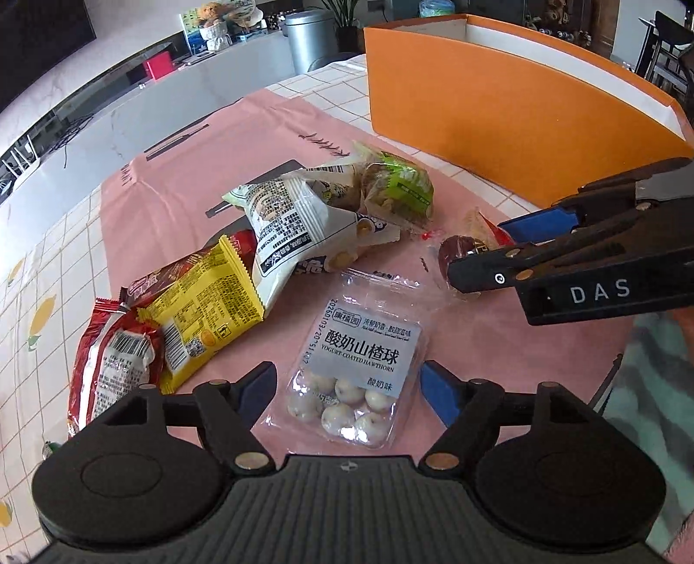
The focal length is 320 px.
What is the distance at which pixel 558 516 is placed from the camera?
0.037 m

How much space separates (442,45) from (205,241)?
244 mm

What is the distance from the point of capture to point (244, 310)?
17.8cm

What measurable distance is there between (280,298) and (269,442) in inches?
3.54

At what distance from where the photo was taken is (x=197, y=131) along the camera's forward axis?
1.223 ft

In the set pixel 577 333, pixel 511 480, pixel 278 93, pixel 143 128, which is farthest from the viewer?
pixel 143 128

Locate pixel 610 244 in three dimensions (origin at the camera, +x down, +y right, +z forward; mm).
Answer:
(-15, 84, 78)

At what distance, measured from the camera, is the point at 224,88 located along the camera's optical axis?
1305mm

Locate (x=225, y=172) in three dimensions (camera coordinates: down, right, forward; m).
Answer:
(-0.121, -0.125, 0.297)

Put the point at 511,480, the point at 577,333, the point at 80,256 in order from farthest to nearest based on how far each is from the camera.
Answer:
1. the point at 80,256
2. the point at 577,333
3. the point at 511,480

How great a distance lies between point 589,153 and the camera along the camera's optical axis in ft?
0.539

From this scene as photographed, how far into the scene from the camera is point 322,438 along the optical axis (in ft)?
0.501

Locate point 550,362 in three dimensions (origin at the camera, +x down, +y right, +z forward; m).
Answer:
(0.042, 0.119, 0.161)

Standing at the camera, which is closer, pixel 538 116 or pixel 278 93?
pixel 538 116

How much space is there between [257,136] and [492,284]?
31.1 centimetres

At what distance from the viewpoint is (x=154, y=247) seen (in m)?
0.249

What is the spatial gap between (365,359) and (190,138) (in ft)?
1.254

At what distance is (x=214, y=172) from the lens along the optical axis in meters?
0.299

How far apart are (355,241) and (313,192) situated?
0.037 m

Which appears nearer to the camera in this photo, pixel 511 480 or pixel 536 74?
pixel 511 480

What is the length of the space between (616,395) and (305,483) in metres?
0.183

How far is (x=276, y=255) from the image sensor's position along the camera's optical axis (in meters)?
0.167

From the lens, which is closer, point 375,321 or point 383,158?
point 375,321
